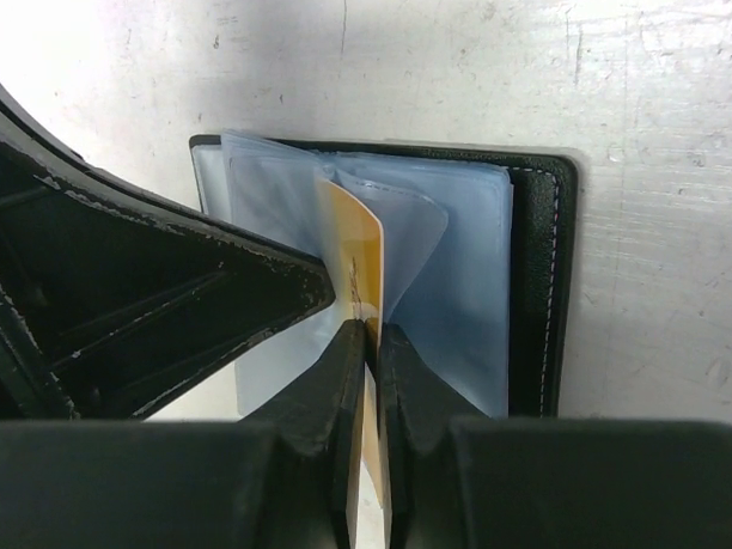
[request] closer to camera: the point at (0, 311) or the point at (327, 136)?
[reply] point at (0, 311)
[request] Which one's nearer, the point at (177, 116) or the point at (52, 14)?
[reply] point at (177, 116)
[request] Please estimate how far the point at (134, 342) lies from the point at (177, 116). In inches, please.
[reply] 4.7
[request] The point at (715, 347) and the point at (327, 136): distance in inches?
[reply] 4.7
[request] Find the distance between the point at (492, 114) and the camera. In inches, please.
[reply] 4.8
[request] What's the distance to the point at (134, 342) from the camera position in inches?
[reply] 5.5
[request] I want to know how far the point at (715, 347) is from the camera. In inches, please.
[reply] 4.1
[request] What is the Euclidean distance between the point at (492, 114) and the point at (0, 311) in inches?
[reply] 4.7
